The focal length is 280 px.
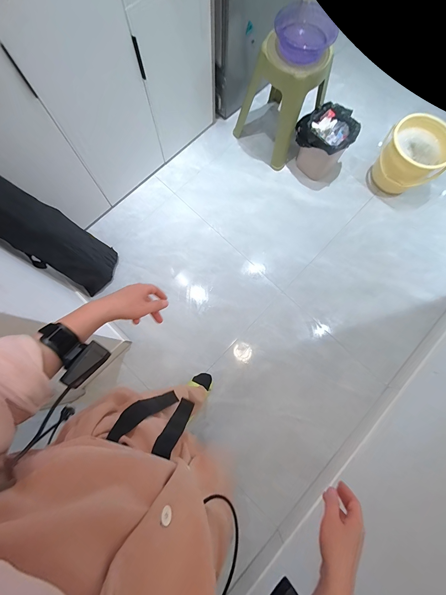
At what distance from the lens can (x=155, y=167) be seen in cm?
165.8

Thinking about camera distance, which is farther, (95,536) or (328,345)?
(328,345)

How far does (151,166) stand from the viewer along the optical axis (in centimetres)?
164.6

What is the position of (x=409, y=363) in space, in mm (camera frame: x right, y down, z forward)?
(909, 322, 1349)

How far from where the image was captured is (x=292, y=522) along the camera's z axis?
120.7 cm

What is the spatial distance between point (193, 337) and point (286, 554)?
3.119ft

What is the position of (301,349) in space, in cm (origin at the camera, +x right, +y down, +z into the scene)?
(41.1, 27.0, 144.1)

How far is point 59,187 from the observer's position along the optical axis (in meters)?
1.429

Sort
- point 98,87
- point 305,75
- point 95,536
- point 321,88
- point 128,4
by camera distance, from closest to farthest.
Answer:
point 95,536 < point 128,4 < point 98,87 < point 305,75 < point 321,88

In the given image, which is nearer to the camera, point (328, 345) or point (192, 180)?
point (328, 345)

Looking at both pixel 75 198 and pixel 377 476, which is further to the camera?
pixel 75 198

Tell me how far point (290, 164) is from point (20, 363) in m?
1.739

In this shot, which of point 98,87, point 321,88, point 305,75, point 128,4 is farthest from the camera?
point 321,88

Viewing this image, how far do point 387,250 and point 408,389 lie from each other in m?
0.726

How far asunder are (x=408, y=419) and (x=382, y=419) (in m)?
0.141

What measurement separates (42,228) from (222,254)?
2.815 feet

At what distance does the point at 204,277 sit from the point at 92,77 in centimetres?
95.9

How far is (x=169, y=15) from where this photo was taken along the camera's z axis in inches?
44.68

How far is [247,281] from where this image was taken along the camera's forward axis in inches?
59.42

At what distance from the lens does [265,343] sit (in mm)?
1437

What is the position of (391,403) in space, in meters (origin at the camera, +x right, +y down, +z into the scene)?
(0.762, 0.478, 1.247)

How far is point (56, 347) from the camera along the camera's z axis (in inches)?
15.05

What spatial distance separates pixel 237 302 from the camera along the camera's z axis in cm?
148.0
